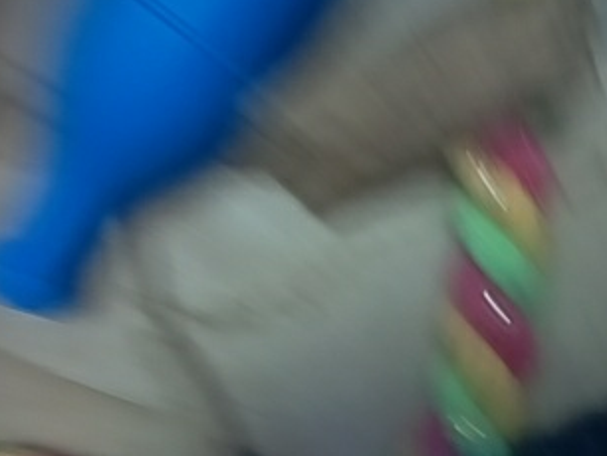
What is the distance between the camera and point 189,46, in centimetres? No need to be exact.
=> 11 cm.
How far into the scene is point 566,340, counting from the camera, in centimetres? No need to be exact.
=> 13 cm.
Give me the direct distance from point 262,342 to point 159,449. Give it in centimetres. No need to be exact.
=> 3 cm.
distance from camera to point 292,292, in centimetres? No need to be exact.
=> 14 cm.
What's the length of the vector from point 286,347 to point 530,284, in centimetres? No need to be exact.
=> 5 cm.
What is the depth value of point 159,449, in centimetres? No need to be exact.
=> 14 cm.
